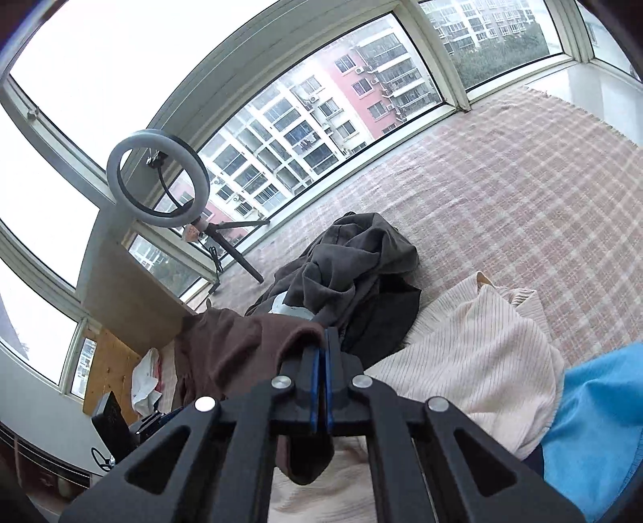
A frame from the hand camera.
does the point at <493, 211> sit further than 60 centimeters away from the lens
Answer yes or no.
no
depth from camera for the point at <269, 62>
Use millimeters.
352
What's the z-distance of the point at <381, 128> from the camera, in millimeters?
554
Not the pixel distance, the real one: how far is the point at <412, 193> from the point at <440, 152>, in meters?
0.139
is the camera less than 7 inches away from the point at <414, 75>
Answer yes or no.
no
